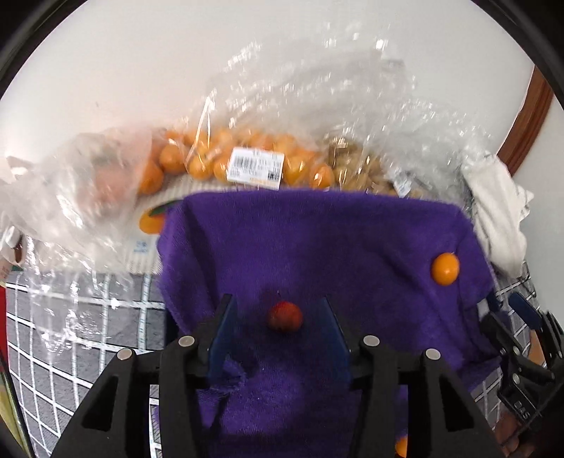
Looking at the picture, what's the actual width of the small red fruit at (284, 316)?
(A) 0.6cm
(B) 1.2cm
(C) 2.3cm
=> (C)
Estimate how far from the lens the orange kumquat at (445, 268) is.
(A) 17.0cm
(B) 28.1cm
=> (A)
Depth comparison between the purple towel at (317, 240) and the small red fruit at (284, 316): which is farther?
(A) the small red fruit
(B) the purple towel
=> (B)
